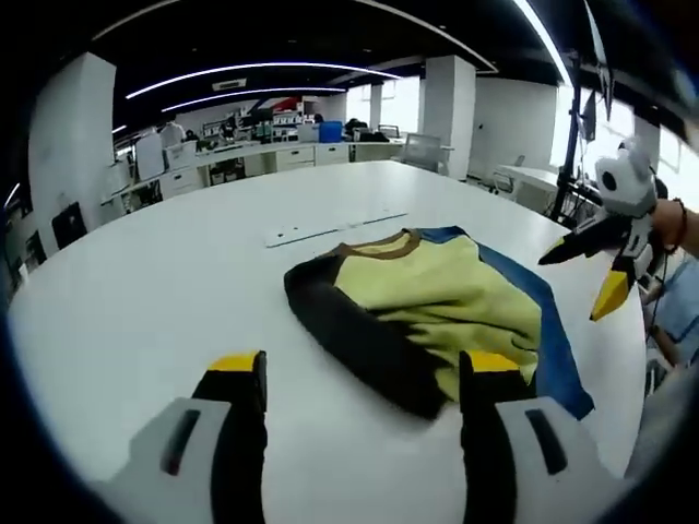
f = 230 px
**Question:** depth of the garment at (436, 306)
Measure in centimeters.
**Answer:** 16.5 cm

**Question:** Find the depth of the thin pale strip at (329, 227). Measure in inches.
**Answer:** 15.7 in

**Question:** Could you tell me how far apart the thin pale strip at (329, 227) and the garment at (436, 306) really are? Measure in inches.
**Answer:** 10.8 in

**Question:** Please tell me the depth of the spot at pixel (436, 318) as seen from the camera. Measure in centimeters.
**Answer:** 16.4 cm

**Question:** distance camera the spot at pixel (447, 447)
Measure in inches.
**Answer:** 4.5 in

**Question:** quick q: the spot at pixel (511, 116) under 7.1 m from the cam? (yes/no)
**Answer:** yes

